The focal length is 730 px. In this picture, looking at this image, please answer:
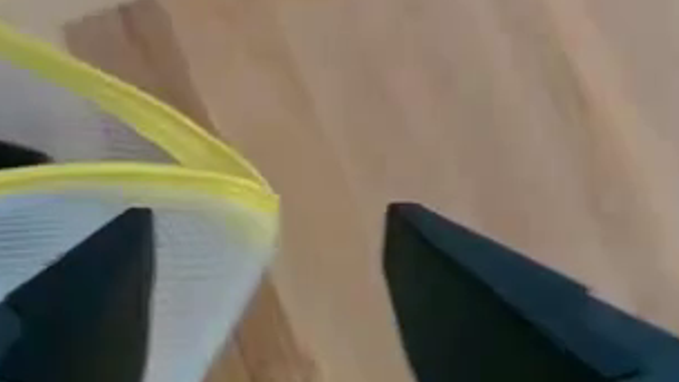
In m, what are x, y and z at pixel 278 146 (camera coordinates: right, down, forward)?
(-0.026, -0.018, 0.296)

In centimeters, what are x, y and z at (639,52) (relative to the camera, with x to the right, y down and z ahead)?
(12.9, -6.2, 33.7)

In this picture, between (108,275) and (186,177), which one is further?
(186,177)

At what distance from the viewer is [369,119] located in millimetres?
306

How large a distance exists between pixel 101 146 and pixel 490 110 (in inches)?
6.43

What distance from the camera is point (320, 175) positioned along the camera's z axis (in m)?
0.299

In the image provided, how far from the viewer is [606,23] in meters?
0.335

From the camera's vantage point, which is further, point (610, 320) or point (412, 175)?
point (412, 175)

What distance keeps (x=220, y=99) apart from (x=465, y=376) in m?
0.223

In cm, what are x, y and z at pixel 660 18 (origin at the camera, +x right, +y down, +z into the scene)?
(13.9, -7.7, 34.1)

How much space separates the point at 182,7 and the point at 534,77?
0.154 metres

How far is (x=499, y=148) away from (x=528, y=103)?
24 mm

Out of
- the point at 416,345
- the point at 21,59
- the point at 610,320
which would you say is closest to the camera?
the point at 610,320

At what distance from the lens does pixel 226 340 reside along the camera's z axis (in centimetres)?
28.4

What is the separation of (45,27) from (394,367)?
0.196 m

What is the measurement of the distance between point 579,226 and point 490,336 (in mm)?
255

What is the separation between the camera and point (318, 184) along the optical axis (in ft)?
0.980

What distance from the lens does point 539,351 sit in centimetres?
7.2

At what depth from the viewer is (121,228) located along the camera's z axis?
0.091 m

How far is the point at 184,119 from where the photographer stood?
283mm

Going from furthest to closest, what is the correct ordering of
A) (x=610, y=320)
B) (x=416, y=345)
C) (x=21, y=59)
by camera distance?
(x=21, y=59), (x=416, y=345), (x=610, y=320)

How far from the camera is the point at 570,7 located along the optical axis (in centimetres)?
33.2

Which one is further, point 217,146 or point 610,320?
point 217,146
